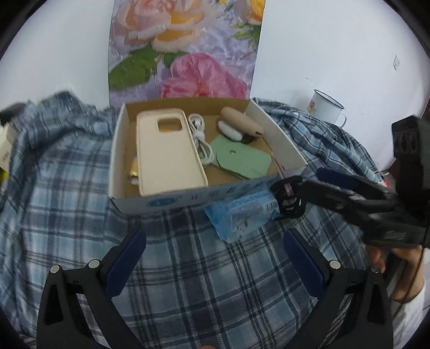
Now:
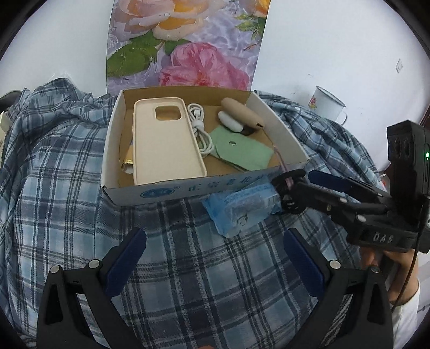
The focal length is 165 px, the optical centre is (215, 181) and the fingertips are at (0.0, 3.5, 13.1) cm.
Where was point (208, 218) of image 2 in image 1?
[210, 224]
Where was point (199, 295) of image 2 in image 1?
[202, 297]
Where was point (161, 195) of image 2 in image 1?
[165, 204]
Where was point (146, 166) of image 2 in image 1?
[150, 176]
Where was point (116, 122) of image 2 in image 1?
[120, 134]
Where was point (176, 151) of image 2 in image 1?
[179, 162]
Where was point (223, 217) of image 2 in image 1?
[224, 223]
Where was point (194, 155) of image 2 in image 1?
[196, 165]
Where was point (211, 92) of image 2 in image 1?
[211, 102]
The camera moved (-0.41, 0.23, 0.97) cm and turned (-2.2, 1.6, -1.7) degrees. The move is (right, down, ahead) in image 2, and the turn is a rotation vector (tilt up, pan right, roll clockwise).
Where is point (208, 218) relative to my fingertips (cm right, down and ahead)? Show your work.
Match in image 1: (210, 224)
Lens distortion: small
With the camera's turn undone = (210, 224) rotated by (2.2, -1.6, 1.7) degrees = (204, 217)
Parallax in x = 204 - 208 = -4 px, too small to triangulate
Depth ≈ 16.0 cm
Right of the camera = (x - centre x) · depth / focal length = (208 - 215) · 16.0 / 165 = -0.7 cm
Down from the camera = (y - centre y) · depth / focal length = (218 - 181) · 16.0 / 165 = 3.6 cm
From the fingertips = (right, down, depth) - fingertips = (-0.7, 3.6, 16.0) - (0.0, 3.5, 13.1) = (-0.7, 0.1, 2.9) cm
If I closed now, would that point be between the fingertips? no
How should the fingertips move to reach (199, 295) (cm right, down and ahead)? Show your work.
Match in image 1: (202, 297)
Lens distortion: too large to triangulate
Depth ≈ 11.4 cm
Right of the camera ≈ -1.4 cm
Down from the camera ≈ 9.6 cm
From the fingertips = (right, down, depth) - fingertips = (-1.4, 9.6, 11.4) - (0.0, 3.5, 13.1) = (-1.4, 6.1, -1.7) cm
If I closed now, would that point be between the fingertips? no
